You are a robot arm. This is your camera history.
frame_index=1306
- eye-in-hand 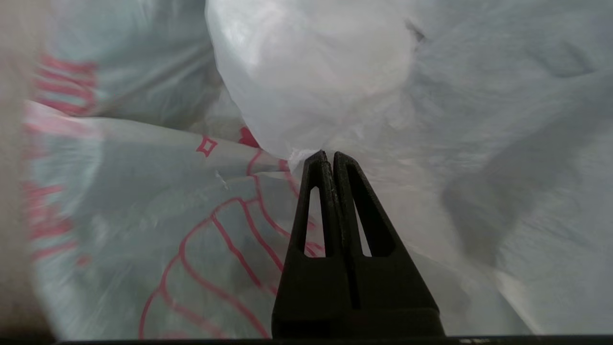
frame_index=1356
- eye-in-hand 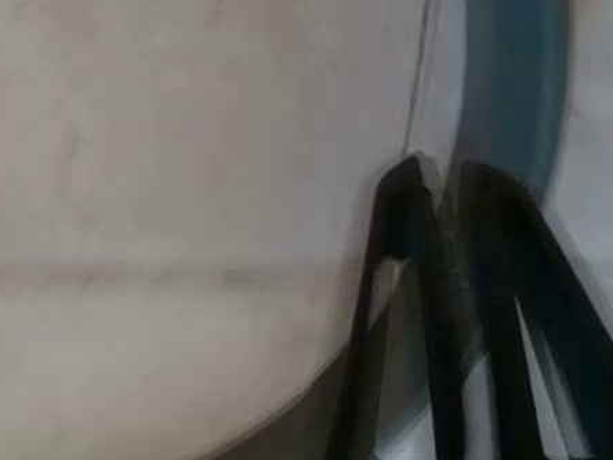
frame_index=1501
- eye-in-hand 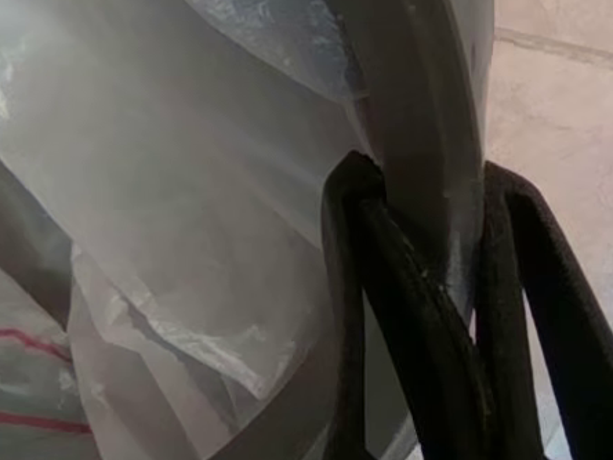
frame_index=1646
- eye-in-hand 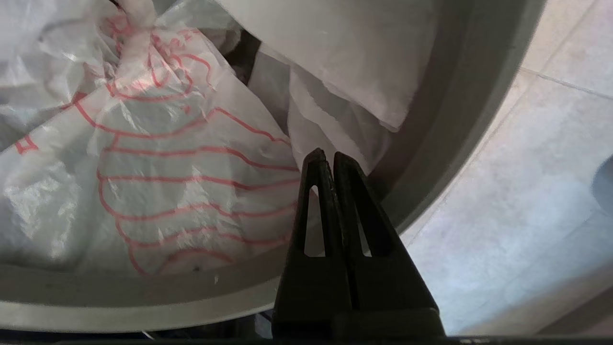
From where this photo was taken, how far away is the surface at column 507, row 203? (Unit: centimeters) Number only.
52.1
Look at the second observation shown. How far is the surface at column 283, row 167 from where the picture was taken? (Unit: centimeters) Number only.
14.9
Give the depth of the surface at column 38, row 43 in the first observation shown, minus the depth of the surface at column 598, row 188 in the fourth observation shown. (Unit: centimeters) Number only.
-12.5
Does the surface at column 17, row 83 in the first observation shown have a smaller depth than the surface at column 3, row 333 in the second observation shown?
No.
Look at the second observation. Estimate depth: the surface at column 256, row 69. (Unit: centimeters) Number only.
13.8
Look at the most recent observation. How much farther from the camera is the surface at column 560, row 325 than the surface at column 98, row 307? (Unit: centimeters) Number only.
66.3
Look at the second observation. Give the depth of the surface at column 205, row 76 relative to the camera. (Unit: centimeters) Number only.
13.8
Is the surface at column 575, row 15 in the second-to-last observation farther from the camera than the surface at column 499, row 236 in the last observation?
No.
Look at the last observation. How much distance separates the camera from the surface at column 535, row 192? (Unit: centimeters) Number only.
50.7
